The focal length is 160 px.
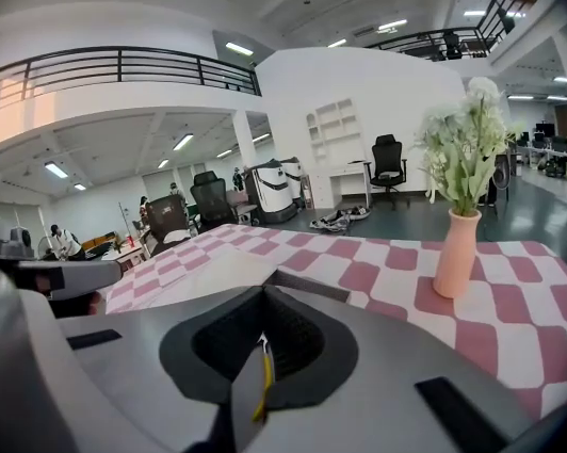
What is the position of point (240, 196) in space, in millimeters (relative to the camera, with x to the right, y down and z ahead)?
(-748, -515, 2707)

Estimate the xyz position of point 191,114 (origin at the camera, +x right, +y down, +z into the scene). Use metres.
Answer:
(-1.903, -2.336, 2.583)

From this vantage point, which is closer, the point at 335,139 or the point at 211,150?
the point at 335,139

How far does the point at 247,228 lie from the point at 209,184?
1.708 meters

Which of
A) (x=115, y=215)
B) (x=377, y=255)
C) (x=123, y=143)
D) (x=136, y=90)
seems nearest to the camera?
(x=377, y=255)

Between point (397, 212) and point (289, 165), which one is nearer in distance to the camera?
point (397, 212)

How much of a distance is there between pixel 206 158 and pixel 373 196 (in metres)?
5.273

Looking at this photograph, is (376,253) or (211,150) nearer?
(376,253)

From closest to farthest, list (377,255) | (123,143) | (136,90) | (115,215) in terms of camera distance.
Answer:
(377,255) → (136,90) → (123,143) → (115,215)

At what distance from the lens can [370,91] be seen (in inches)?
79.78

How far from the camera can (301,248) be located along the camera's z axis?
0.448m

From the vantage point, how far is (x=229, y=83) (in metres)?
2.608

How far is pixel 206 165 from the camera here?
5022mm

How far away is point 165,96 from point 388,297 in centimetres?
311.5

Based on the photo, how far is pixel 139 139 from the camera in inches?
99.23

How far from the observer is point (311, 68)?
7.368ft

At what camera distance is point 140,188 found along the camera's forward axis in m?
4.724

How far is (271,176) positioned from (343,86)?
208.5cm

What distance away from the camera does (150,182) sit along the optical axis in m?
4.427

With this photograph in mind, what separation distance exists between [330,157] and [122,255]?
145.98 inches

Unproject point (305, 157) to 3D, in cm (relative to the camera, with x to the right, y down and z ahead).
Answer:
(46.9, -140.3, 312.6)

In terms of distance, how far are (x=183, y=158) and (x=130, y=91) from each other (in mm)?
3679

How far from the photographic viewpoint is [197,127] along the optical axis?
131.05 inches
